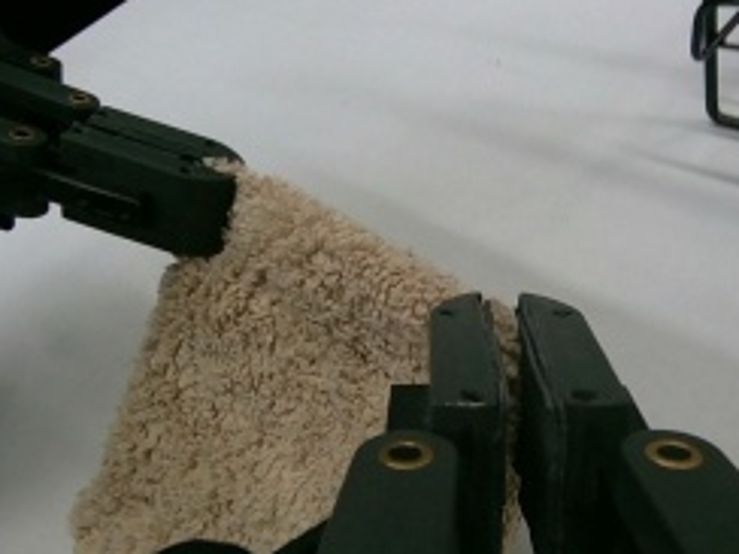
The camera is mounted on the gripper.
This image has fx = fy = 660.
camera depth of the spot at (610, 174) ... 24 centimetres
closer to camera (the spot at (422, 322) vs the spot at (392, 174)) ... the spot at (422, 322)
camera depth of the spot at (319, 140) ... 32 centimetres
